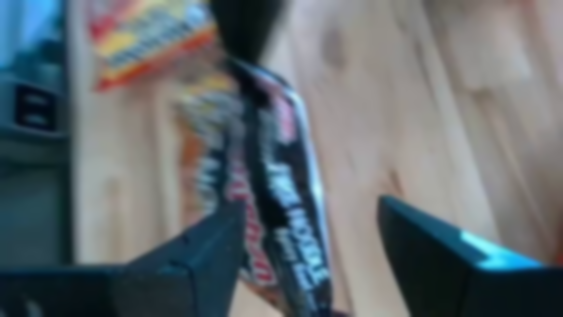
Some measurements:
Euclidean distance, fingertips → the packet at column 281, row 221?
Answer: 1.5 centimetres
